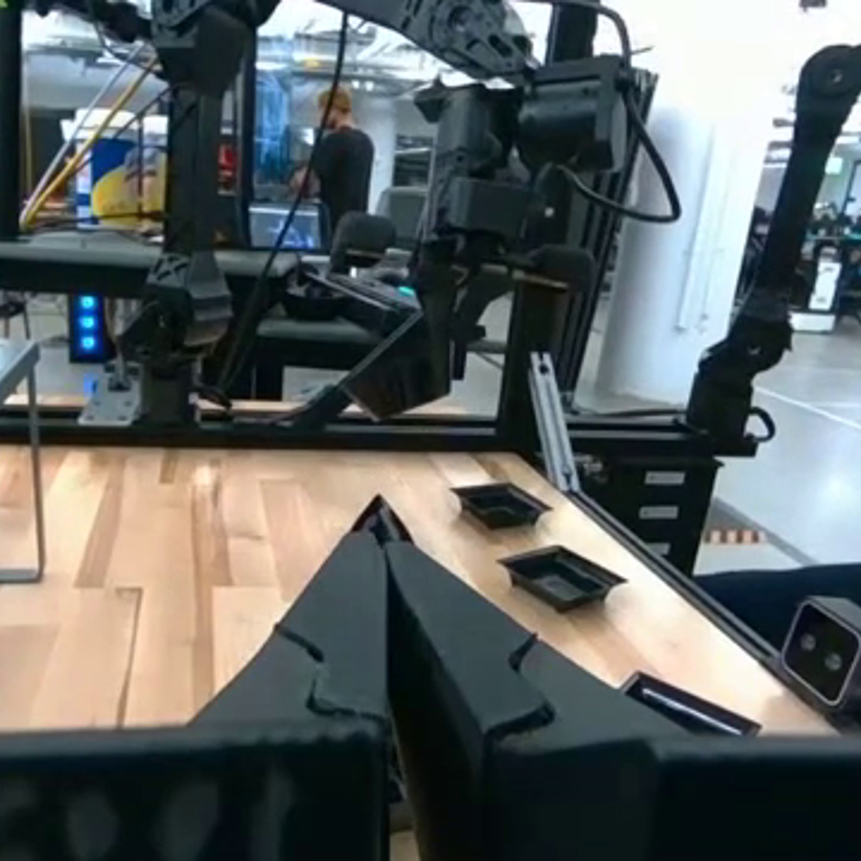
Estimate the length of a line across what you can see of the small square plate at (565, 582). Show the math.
Actual size ≈ 6.5 cm
Opposite edges: (516, 556), (599, 599)
Apparent size = √((599 - 516)² + (599 - 556)²) = 93 px
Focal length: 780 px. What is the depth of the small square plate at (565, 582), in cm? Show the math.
Distance = focal length × actual size / apparent size = 780 × 6.5 / 93 = 54.5 cm
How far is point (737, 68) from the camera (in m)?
3.379
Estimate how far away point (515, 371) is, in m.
0.812
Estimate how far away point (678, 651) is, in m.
0.484
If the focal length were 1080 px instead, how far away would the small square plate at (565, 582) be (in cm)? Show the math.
Distance = focal length × actual size / apparent size = 1080 × 6.5 / 93 = 75.5 cm
